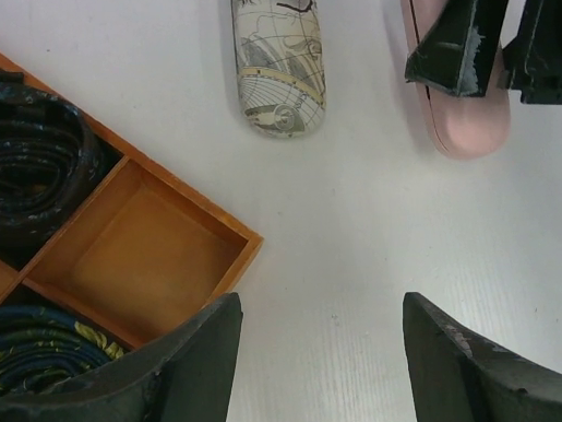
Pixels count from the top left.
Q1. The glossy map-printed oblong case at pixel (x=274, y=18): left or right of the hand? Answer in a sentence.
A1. In the photo, the glossy map-printed oblong case at pixel (x=274, y=18) is found to the left of the gripper.

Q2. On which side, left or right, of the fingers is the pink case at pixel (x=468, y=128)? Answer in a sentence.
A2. With respect to the fingers, the pink case at pixel (x=468, y=128) is located on the right.

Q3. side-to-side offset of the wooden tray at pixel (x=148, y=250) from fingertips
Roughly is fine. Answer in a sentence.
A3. Lining my fingers up with the wooden tray takes a sideways move of 11 cm left.

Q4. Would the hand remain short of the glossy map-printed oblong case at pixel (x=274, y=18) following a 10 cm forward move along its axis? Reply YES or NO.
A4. YES.

